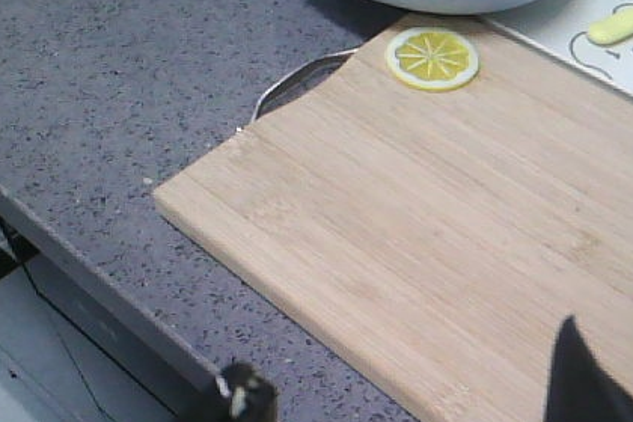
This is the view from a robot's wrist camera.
Q1. Keeping the lemon at (431,59) still, would the gripper need to go left to be in line with it? True or false?
A1. False

Q2. Is it at most 40 centimeters in a straight line from the gripper's fingertips to the wooden cutting board at (431,229)? True or false?
A2. True

Q3. The wooden cutting board at (431,229) won't move. To reach it, does the lemon at (431,59) go up or down in the image?
A3. Down

